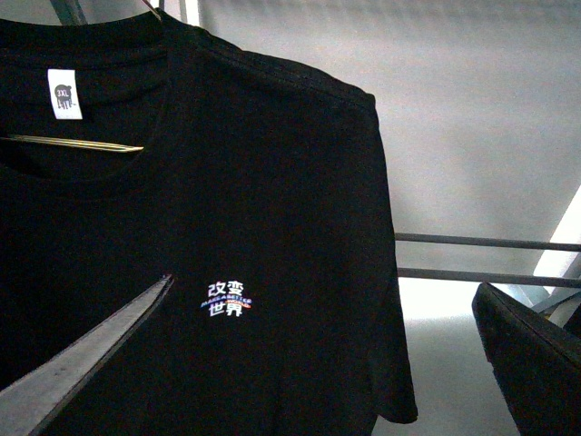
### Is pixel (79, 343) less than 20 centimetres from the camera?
yes

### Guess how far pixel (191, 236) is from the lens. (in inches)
10.9 inches

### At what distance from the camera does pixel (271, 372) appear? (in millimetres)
360 millimetres

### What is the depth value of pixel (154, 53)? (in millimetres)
241 millimetres

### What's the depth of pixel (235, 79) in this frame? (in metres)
0.235 metres

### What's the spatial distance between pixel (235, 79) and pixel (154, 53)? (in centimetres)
5.9 centimetres

